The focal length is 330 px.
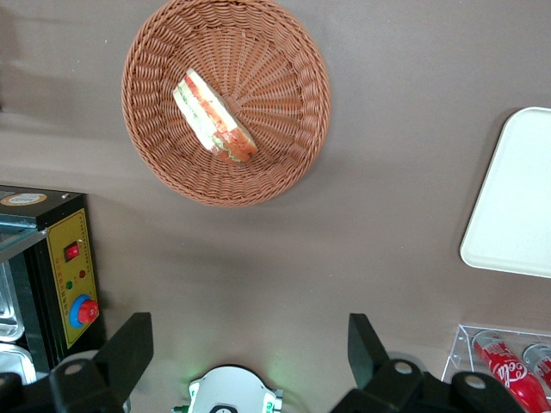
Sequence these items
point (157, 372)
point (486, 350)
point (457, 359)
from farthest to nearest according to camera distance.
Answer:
1. point (157, 372)
2. point (457, 359)
3. point (486, 350)

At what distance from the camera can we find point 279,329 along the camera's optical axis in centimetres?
65.9

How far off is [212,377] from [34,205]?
45.5cm

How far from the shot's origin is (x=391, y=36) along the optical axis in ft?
1.52

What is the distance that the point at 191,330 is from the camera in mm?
677

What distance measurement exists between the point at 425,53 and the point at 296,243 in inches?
13.80

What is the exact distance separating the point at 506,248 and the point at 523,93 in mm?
248

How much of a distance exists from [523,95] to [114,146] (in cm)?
63.2

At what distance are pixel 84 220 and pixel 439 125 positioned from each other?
0.61 metres

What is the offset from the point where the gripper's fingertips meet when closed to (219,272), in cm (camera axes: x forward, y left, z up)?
(45.9, 9.6, -6.2)

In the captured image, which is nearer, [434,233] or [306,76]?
[306,76]

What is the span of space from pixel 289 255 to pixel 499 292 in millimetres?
380

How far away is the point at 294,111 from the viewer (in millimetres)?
501

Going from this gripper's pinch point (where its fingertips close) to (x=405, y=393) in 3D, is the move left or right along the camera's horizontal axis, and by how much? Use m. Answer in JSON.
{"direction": "right", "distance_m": 0.047}

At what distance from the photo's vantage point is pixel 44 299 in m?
0.52

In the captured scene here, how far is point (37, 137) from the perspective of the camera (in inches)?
21.97

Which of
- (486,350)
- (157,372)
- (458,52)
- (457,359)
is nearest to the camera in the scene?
(458,52)

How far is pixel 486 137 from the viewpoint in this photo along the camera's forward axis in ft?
1.64

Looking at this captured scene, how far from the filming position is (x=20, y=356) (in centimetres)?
58.6

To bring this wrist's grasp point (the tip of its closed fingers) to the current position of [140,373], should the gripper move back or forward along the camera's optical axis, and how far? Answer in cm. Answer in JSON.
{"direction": "back", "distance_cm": 2.9}

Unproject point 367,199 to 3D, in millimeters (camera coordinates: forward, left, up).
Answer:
(550, -147, 20)

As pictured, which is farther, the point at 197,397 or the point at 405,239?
the point at 197,397

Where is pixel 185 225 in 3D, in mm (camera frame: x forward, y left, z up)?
(594, 164, -26)

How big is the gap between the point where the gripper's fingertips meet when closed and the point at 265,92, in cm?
40.1

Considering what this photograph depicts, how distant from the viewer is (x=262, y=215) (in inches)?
22.65

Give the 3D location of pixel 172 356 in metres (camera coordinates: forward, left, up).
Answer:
(0.706, 0.223, -0.309)

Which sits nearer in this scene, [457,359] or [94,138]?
[94,138]
